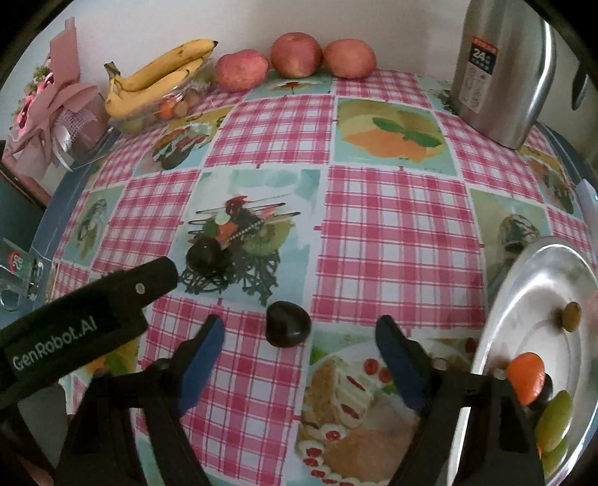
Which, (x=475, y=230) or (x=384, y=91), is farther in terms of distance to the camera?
(x=384, y=91)

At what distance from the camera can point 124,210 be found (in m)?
0.203

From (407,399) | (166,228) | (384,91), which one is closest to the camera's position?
(407,399)

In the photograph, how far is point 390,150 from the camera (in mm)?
173

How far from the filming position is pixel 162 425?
0.140ft

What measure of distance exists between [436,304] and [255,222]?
137mm

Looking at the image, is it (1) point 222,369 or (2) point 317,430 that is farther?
(1) point 222,369

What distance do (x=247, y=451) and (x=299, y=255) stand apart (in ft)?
0.448

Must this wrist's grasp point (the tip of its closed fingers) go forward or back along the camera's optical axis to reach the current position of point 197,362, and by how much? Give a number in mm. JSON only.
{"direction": "back", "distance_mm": 54}

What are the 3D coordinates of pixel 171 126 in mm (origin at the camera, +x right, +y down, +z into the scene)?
(-185, -191, 256)

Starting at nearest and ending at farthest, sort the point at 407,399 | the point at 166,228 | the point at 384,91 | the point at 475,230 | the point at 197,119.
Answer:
the point at 407,399
the point at 475,230
the point at 166,228
the point at 384,91
the point at 197,119

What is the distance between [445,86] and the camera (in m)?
0.225

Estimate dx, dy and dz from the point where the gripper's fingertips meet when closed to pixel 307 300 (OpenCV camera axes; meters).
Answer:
(0.004, -0.010, 0.009)

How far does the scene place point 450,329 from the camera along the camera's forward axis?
11.6 cm

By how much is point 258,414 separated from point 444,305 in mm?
135

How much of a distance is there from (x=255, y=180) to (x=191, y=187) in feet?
0.219

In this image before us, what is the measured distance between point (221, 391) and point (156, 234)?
0.144 meters

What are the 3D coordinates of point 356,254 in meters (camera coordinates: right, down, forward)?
(0.038, -0.002, 0.145)

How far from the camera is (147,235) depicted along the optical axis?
18.1cm

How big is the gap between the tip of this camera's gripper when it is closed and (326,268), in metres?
0.037

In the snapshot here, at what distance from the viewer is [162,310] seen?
0.491ft

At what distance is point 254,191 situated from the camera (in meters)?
0.178

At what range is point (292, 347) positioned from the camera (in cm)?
12.9

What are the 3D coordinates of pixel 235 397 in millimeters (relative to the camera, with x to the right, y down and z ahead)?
(-39, 87, 120)

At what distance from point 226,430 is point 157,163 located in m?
0.276

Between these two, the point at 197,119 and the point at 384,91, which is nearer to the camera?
the point at 384,91

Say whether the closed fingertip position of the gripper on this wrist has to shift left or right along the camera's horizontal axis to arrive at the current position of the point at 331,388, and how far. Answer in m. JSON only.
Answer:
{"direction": "right", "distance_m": 0.018}
